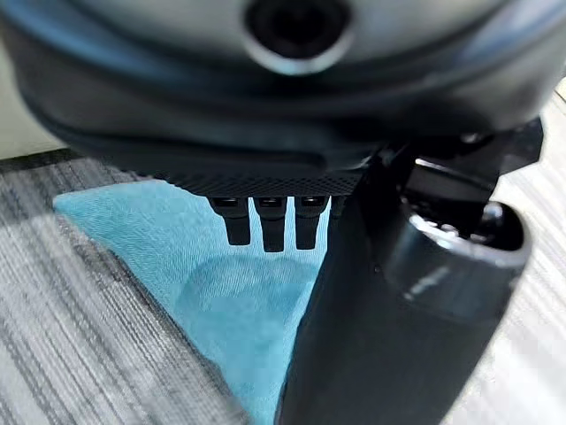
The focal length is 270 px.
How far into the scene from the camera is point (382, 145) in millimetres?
56

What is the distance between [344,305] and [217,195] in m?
0.057

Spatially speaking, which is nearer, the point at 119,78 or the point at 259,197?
the point at 119,78

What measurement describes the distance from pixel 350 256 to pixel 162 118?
2.03 inches

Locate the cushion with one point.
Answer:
[231, 301]

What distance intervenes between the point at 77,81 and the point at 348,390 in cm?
8.9

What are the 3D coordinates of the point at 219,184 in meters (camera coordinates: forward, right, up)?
(0.082, -0.023, 0.012)

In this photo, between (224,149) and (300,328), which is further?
(300,328)

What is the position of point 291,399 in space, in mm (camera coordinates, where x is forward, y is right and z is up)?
(82, -1, -54)

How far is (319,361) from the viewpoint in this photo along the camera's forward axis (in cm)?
6.8

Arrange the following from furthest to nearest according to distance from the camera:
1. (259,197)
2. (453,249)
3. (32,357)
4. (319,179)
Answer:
(32,357)
(259,197)
(319,179)
(453,249)

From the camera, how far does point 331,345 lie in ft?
0.213

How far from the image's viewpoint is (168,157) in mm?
65

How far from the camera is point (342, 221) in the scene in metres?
0.069

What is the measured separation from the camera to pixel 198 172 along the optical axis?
0.072m

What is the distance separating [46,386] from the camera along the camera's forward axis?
0.147 meters

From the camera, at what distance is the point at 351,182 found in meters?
0.076
